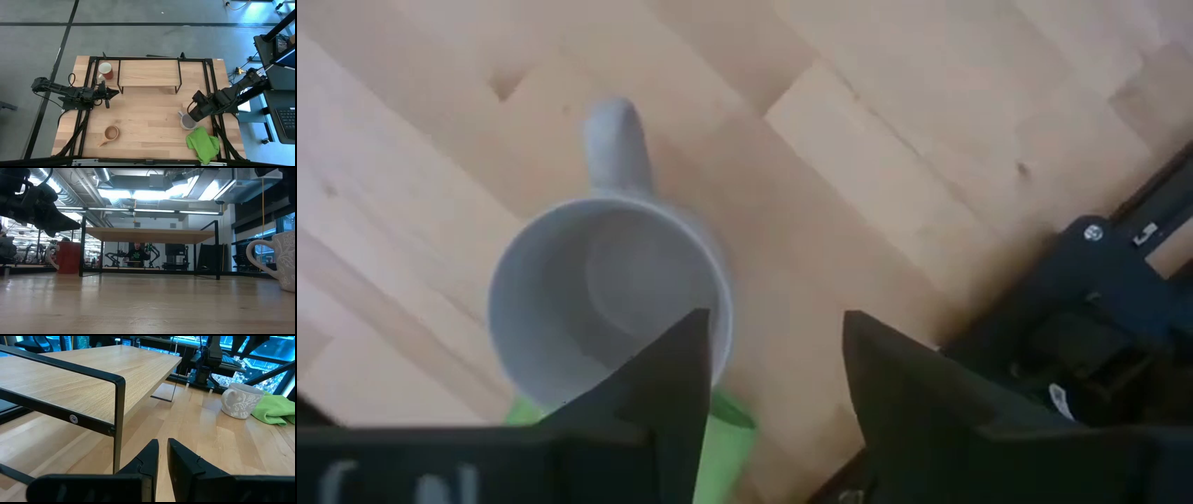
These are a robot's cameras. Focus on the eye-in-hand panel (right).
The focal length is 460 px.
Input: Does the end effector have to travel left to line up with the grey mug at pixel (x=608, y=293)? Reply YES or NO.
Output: YES
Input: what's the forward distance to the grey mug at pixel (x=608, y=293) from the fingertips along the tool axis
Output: 5.0 in
